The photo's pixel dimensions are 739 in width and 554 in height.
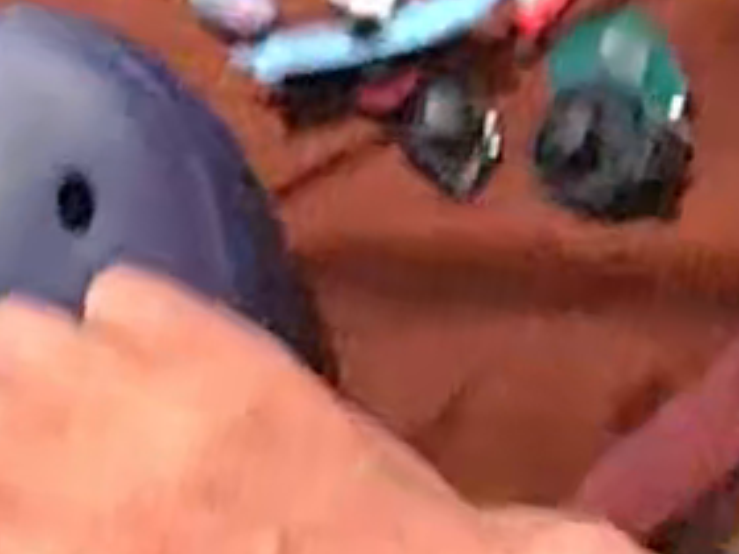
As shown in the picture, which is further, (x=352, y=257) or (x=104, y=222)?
(x=352, y=257)

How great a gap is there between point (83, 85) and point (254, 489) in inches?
4.23

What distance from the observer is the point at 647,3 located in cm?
44.5

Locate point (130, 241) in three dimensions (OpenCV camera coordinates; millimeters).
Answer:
(-48, -7, 382)

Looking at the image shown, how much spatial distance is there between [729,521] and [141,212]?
5.61 inches

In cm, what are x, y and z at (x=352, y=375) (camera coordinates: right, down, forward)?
(-0.4, 2.2, 41.9)

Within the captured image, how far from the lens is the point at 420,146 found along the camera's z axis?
433 millimetres

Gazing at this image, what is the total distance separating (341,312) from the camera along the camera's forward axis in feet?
1.387

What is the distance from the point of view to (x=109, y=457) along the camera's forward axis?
32.6 cm

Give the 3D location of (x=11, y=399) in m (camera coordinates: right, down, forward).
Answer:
(-0.062, 0.021, 0.334)

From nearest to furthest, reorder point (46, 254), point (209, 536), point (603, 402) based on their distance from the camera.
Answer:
point (209, 536), point (46, 254), point (603, 402)

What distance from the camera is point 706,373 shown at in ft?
1.358

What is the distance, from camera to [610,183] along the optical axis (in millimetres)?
431

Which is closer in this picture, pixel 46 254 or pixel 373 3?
pixel 46 254

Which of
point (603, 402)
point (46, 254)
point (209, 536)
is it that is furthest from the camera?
point (603, 402)

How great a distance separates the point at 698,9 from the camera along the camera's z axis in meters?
0.446

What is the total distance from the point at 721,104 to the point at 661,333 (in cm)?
5.9

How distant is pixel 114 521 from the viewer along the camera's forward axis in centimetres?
32.1

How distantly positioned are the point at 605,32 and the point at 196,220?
0.113m

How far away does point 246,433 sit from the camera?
332mm

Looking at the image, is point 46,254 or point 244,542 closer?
point 244,542

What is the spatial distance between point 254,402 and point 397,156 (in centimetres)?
11.2

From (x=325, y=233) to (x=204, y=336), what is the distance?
0.287 feet
